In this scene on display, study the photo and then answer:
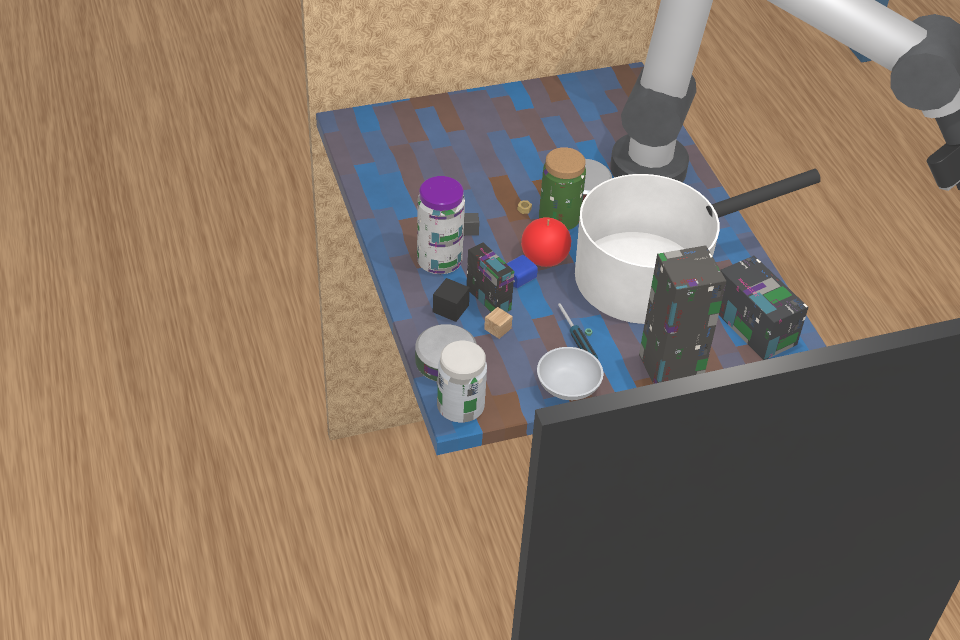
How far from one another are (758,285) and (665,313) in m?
0.20

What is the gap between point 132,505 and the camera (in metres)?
2.79

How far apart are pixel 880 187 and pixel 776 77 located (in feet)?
1.65

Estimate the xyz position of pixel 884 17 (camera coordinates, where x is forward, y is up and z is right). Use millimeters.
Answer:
(1913, 417, 558)

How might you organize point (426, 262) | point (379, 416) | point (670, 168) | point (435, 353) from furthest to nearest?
point (379, 416) → point (670, 168) → point (426, 262) → point (435, 353)

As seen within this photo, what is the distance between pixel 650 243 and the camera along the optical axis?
2.11m

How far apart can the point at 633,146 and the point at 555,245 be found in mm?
262

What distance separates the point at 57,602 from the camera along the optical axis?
2631 millimetres

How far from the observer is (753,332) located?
1954 millimetres

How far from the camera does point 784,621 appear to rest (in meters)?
1.71

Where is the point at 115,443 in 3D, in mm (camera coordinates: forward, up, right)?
(2899, -258, -761)

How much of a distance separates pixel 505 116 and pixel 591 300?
451mm

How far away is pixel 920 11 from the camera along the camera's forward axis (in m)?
4.14

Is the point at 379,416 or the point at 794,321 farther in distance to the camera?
the point at 379,416

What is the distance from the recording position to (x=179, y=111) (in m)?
3.67

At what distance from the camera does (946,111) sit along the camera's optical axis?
1954mm

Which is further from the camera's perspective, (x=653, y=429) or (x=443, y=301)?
(x=443, y=301)
